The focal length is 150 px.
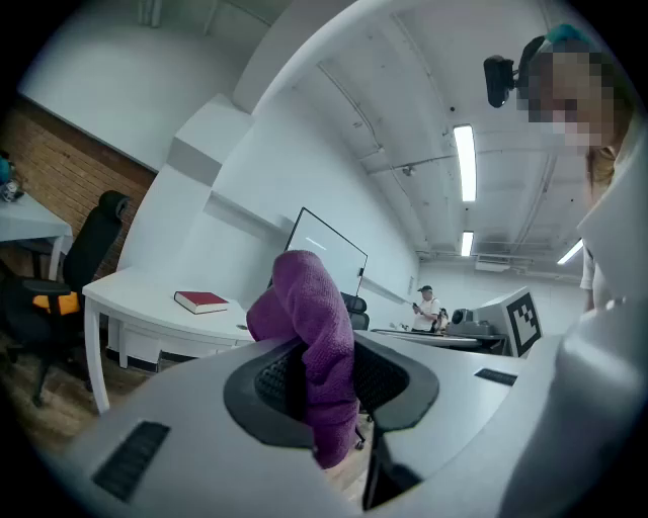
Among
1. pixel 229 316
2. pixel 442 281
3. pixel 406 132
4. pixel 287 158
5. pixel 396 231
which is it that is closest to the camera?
pixel 229 316

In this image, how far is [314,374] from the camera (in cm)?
7.3

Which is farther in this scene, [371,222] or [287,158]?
[371,222]

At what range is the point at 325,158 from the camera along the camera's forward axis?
65.88 inches

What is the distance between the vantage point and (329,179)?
1747 millimetres

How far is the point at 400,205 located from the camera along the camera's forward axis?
2919 mm

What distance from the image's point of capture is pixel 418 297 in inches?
176.40

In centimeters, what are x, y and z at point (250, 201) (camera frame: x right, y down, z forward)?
(-61.1, -45.7, 113.7)

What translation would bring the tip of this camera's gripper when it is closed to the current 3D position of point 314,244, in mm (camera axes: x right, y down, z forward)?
(-111, -179, 1331)

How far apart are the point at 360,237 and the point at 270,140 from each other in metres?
1.719

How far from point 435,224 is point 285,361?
4.256 meters

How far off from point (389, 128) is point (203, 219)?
242.6 centimetres

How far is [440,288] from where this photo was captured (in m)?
4.097

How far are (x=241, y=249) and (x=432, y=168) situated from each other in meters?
2.968

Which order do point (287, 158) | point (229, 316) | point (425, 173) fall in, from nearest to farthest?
1. point (229, 316)
2. point (287, 158)
3. point (425, 173)

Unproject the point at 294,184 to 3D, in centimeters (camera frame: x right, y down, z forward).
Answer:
(-30.8, -72.4, 141.3)

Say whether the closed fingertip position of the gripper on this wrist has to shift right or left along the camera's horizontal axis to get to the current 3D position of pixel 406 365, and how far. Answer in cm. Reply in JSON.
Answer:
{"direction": "right", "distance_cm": 2.9}

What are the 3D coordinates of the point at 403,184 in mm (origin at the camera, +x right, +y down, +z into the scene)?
(1463, -1368, 2518)

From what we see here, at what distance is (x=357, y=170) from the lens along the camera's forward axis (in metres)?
2.141

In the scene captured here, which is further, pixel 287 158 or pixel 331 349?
pixel 287 158

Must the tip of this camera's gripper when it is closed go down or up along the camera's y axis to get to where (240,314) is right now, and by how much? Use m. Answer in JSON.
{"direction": "down", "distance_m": 0.297}

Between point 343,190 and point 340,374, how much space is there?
6.905 ft

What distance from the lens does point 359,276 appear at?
200.6 cm

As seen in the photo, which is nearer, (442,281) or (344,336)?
(344,336)

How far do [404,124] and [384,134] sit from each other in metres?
0.311

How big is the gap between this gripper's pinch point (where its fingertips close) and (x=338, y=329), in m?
0.034

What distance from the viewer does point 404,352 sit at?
66mm
